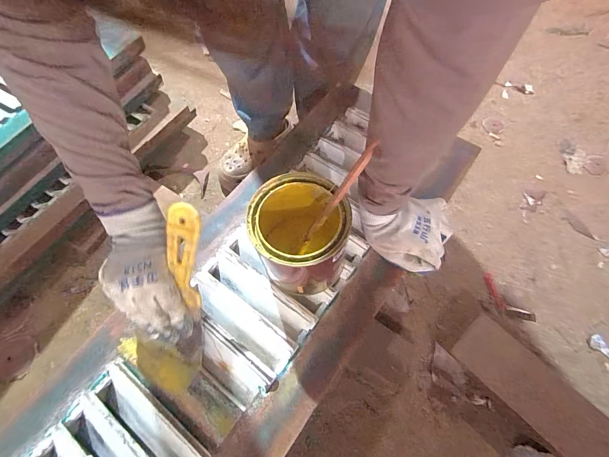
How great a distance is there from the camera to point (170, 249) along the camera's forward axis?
34.8cm

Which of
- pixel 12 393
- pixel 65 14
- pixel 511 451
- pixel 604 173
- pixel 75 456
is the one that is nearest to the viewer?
pixel 65 14

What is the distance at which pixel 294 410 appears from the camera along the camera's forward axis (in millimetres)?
364

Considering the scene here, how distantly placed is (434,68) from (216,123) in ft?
2.861

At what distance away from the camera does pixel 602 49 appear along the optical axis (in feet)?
3.781

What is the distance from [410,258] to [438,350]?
1.219 feet

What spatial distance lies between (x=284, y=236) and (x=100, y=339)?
27.0cm

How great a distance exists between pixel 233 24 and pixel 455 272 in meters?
0.718

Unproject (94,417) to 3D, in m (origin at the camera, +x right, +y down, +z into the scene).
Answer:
(-0.242, 0.219, 0.365)

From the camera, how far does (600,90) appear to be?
3.564 ft

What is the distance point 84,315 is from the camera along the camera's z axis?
75.0 centimetres

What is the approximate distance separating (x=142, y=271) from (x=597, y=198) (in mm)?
1127

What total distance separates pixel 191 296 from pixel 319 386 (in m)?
0.187

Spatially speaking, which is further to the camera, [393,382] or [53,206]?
[53,206]

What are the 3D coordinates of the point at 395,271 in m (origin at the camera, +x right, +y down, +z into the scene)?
(0.125, 0.059, 0.433)

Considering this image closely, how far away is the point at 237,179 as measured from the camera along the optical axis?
83.7 cm

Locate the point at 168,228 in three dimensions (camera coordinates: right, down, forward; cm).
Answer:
(-14.7, 0.0, 34.2)

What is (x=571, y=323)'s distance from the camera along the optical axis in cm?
73.1

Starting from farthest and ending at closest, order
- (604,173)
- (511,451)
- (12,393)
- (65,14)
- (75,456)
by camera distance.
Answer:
(604,173)
(12,393)
(511,451)
(75,456)
(65,14)

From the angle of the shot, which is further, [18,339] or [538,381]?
[18,339]

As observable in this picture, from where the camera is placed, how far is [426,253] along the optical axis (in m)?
0.425

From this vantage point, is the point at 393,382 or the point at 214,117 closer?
the point at 393,382

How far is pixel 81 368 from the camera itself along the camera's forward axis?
392mm
